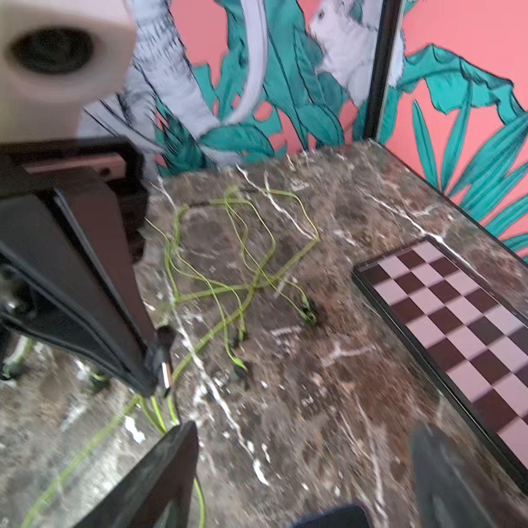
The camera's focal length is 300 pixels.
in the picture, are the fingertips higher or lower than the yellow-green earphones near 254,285 In the picture, the fingertips appear lower than the yellow-green earphones near 254,285.
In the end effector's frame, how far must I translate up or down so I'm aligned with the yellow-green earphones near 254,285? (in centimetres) The TCP, moving up or down in the tool frame to center on the yellow-green earphones near 254,285, needs to go 11.8 centimetres down.
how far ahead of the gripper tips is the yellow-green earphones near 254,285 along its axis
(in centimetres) About 30.7 centimetres, forward only.
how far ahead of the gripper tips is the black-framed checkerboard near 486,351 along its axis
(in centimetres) About 19.7 centimetres, forward only.
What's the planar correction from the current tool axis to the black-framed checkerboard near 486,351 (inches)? You'd move 8.1 inches to the right and 5.3 inches down.
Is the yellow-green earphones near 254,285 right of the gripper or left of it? The answer is left.
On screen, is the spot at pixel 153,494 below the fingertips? Yes.
